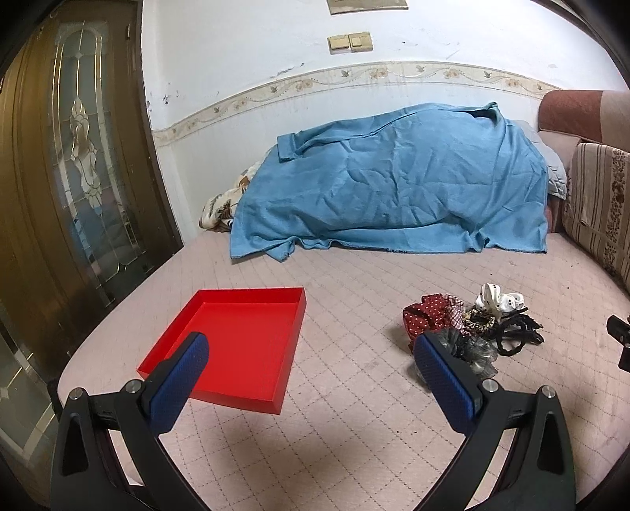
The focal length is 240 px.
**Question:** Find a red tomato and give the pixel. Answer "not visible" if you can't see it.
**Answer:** not visible

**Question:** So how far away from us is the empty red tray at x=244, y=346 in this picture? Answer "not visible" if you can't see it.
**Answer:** 36.8 centimetres.

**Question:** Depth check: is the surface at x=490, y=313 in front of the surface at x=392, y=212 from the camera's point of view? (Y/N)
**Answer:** Y.

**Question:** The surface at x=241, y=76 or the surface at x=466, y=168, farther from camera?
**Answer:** The surface at x=241, y=76.

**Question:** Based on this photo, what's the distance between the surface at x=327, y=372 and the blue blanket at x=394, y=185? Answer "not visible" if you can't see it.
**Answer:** 47.4 centimetres.

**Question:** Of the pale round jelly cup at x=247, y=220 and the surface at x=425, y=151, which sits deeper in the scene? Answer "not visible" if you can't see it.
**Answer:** not visible

